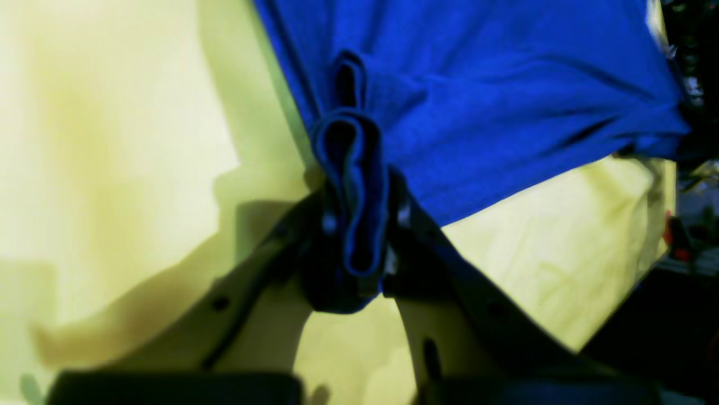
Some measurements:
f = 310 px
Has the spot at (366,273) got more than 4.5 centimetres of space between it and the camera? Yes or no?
yes
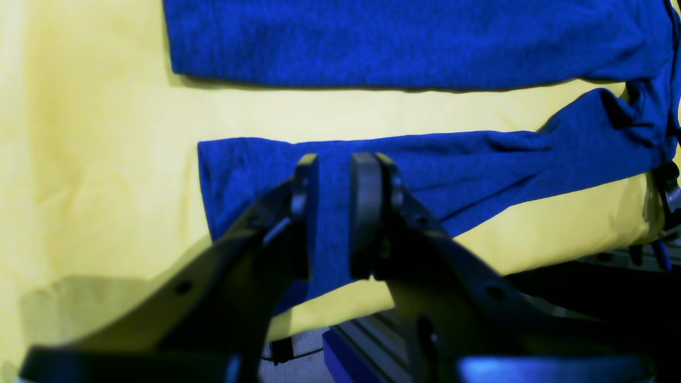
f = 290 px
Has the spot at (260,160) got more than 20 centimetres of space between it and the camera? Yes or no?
no
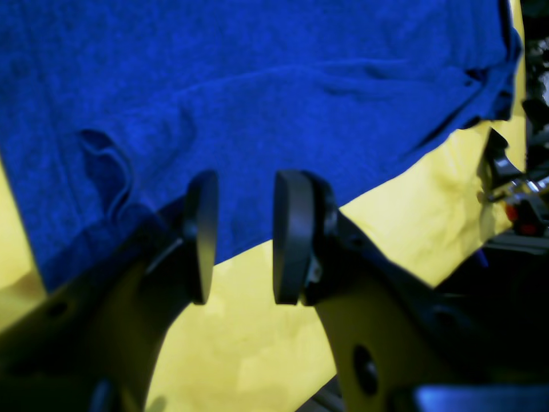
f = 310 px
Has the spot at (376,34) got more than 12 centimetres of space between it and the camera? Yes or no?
yes
